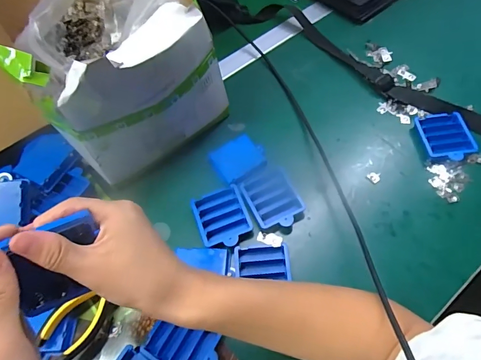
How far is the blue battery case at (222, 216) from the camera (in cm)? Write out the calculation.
Edge pixels: (213, 192), (232, 247)
True size: about 7.6 cm
Apparent size = sqrt((232 - 213)^2 + (247 - 192)^2) = 58 px
Focal length: about 370 px
Distance = focal length * true size / apparent size = 370 * 7.6 / 58 = 48.5 cm
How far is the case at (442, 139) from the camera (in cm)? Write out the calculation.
Edge pixels: (415, 119), (478, 152)
True size: about 10.3 cm
Apparent size = sqrt((478 - 415)^2 + (152 - 119)^2) = 71 px
Distance = focal length * true size / apparent size = 370 * 10.3 / 71 = 53.7 cm
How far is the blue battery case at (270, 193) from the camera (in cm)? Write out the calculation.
Edge pixels: (256, 169), (288, 228)
True size: about 9.1 cm
Apparent size = sqrt((288 - 256)^2 + (228 - 169)^2) = 67 px
Distance = focal length * true size / apparent size = 370 * 9.1 / 67 = 50.3 cm
